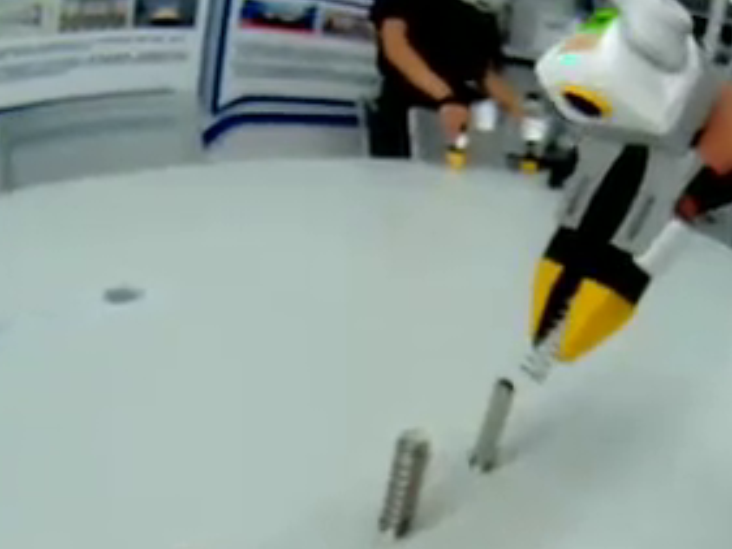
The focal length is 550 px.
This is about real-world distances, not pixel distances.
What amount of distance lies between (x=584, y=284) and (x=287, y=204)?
1.993ft

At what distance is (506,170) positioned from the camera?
1.627 metres

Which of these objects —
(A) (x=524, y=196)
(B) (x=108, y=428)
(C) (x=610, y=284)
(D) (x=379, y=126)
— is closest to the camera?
(C) (x=610, y=284)

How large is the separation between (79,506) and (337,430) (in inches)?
6.15

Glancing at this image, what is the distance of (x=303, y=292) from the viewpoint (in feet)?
1.677

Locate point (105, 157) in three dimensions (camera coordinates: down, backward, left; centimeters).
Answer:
(-25.0, -96.7, 48.9)

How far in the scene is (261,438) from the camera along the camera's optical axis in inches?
11.97

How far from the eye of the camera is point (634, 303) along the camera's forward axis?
0.258 metres

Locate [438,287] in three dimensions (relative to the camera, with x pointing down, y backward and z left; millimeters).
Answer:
(13, -573, -75)

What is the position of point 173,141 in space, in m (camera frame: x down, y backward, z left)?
(-0.285, -1.055, 0.382)

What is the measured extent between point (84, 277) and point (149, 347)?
17.0cm

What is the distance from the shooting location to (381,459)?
300mm

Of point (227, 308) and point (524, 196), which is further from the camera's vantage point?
point (524, 196)

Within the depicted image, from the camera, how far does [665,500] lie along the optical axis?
29.3cm

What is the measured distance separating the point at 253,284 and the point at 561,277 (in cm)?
30.6

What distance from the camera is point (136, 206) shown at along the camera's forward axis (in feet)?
2.444

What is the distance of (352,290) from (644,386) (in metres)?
0.285

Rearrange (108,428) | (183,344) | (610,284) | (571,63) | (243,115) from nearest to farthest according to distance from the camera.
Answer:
(571,63), (610,284), (108,428), (183,344), (243,115)

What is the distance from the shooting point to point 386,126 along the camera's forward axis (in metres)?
1.699

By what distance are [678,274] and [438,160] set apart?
2.672 ft

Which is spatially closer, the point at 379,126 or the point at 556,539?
the point at 556,539

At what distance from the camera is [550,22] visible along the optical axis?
2.441 m

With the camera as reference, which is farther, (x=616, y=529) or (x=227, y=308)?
(x=227, y=308)
